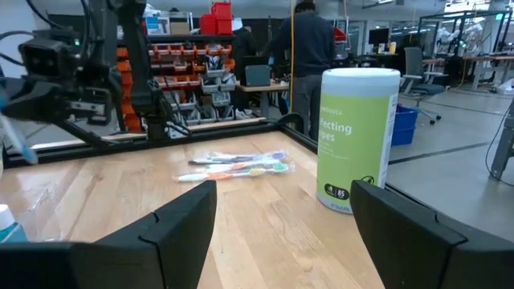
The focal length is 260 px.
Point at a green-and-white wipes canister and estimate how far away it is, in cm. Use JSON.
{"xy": [359, 89], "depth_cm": 33.5}
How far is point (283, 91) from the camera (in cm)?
263.9
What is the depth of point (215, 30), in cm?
218.7
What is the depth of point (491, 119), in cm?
377.2
